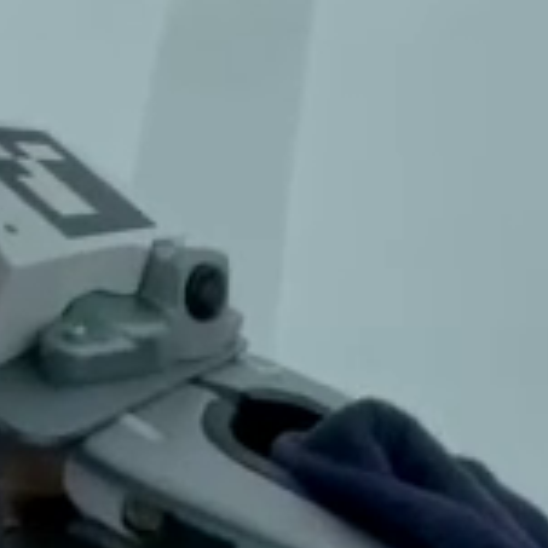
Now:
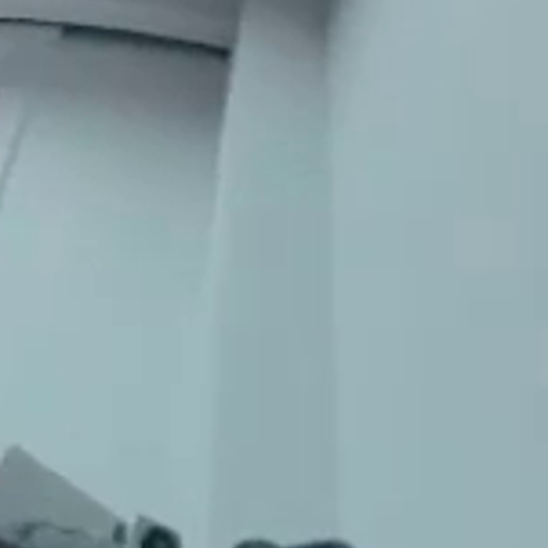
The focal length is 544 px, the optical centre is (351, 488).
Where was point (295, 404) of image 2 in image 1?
[246, 131]
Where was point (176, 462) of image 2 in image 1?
hidden
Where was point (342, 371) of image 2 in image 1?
[309, 104]
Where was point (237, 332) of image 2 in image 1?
[190, 36]
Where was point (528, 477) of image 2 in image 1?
[542, 216]
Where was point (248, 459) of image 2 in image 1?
[180, 183]
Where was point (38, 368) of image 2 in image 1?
out of view
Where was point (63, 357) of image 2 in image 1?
out of view
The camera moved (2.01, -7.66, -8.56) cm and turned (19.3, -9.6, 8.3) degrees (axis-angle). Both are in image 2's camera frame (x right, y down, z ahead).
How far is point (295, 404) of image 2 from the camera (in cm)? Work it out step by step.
Match in image 1: (246, 131)
Lens distortion: too large to triangulate
Depth ≈ 81.8 cm
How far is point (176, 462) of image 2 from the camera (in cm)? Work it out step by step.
Match in image 1: hidden, so can't triangulate
Depth ≈ 104.9 cm
